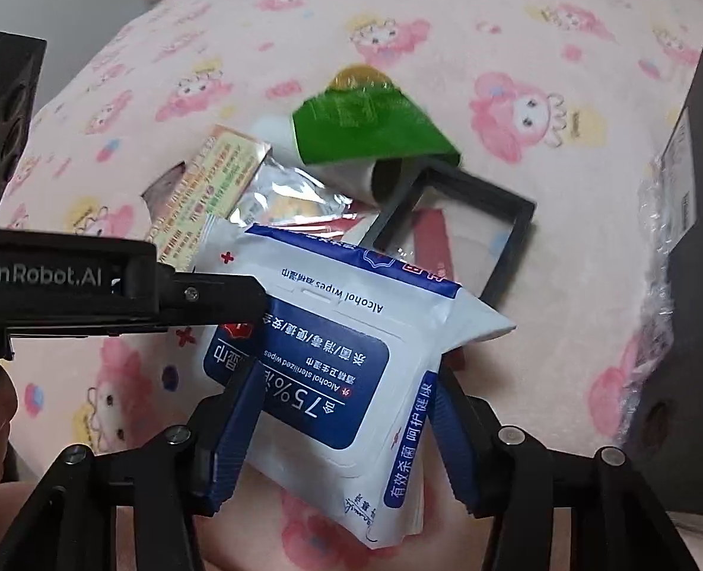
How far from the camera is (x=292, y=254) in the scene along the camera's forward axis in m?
0.146

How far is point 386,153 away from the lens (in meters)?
0.188

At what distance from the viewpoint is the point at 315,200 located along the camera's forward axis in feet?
0.694

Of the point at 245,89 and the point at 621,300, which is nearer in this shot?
the point at 621,300

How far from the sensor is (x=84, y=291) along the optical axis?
6.5 cm

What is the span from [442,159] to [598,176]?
0.099 meters

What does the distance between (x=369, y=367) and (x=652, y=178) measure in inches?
8.51

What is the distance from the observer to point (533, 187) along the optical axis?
0.609 feet

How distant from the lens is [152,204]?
0.255 m

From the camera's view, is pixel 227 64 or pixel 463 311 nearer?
pixel 463 311

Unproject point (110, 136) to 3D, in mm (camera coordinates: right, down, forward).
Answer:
(-270, -164, 319)

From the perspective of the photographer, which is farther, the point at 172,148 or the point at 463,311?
the point at 172,148

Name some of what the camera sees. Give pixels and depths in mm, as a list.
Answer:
- green packet [365,130]: 190 mm

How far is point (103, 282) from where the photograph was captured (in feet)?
0.227

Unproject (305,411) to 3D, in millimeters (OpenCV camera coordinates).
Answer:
(-16, 45, 123)

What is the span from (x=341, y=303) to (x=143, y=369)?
14.7 centimetres

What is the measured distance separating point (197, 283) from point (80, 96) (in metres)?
0.623

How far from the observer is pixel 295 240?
149 mm
